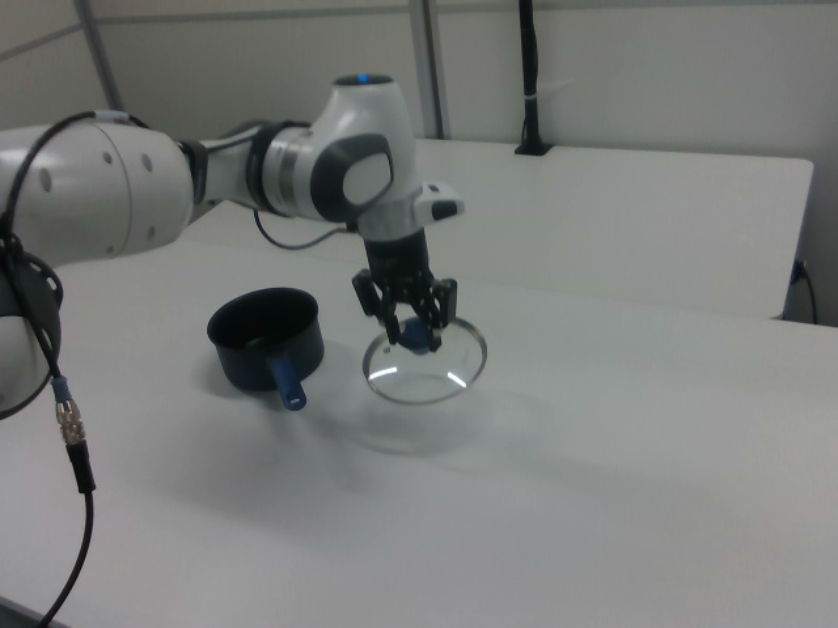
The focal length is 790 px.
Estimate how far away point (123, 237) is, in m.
0.623
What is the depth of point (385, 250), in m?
0.928
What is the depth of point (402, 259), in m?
0.935
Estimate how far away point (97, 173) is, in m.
0.593
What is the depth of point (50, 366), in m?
0.549
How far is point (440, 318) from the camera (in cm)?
97.9
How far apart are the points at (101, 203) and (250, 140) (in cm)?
27.6
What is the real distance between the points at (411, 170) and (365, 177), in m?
0.095
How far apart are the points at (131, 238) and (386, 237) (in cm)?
34.2
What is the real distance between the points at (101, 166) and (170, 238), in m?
0.090
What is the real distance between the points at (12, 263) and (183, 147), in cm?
28.0
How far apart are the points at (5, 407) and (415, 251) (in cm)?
50.9
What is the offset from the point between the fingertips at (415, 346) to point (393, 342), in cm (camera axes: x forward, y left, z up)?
0.3, 2.9, 0.5
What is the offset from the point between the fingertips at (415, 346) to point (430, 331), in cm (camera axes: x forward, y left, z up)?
-4.2, -1.8, 2.0
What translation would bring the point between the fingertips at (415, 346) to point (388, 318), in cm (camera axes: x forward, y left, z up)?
-1.6, 3.5, 3.6
